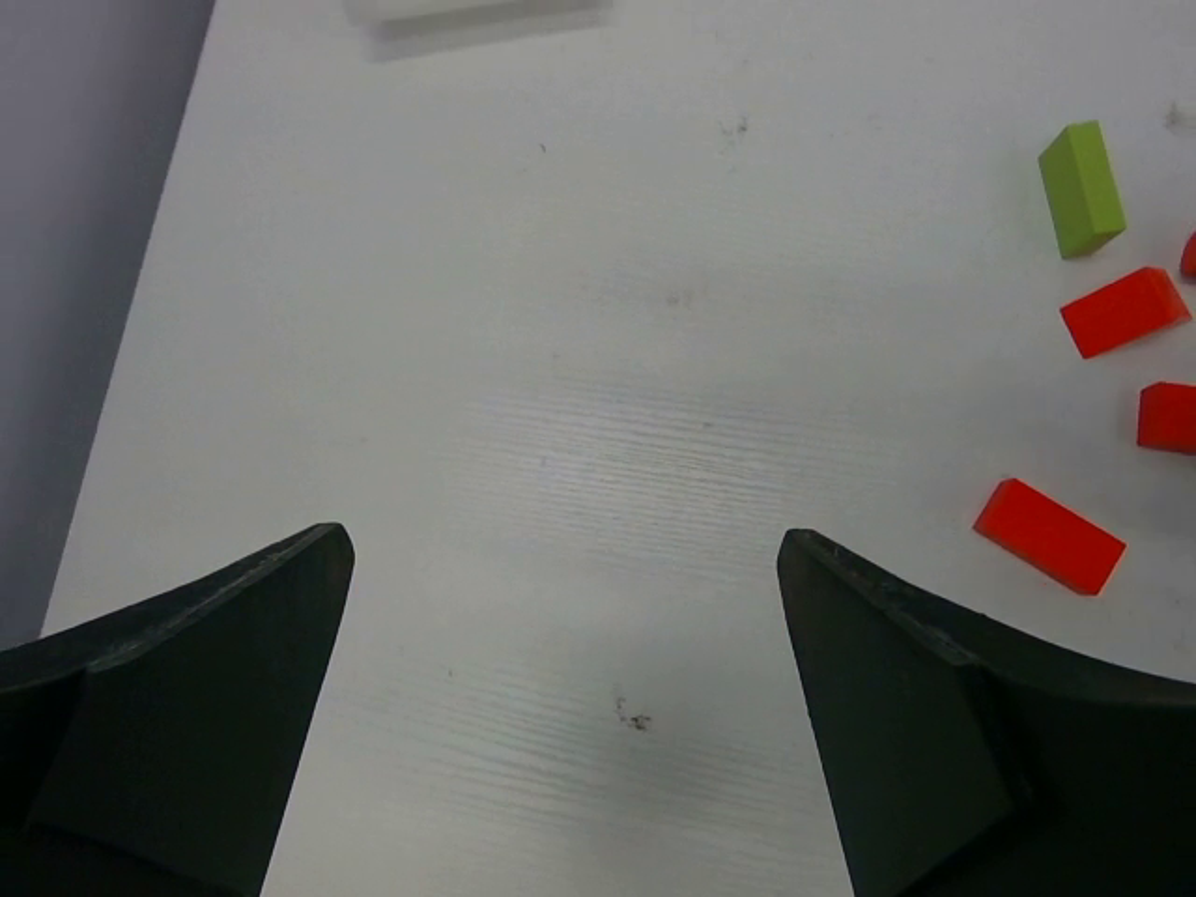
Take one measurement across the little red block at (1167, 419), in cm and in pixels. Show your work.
True size ≈ 2.7 cm
Edges: (1167, 384), (1167, 449)
Size in the image = 449 - 384 = 65 px
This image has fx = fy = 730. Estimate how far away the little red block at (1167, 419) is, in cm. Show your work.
Depth = focal length × true size / size in the image = 730 × 2.7 / 65 = 30.3 cm
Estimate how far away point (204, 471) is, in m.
0.347
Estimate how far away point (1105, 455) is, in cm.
30.2
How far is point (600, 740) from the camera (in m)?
0.307
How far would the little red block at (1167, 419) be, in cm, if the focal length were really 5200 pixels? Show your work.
Depth = focal length × true size / size in the image = 5200 × 2.7 / 65 = 216.0 cm
